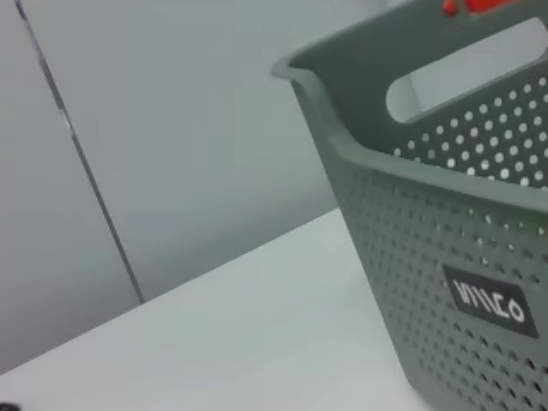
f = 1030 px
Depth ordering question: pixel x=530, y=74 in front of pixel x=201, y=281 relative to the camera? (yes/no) Yes
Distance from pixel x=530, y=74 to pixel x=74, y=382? ~39.8cm
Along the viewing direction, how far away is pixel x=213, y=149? ~91.1cm
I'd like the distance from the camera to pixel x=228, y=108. ~90.6cm
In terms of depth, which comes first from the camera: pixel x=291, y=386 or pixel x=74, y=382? Pixel x=291, y=386
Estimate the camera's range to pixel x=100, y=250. ~90.4cm
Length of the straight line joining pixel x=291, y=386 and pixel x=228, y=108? ~32.8cm
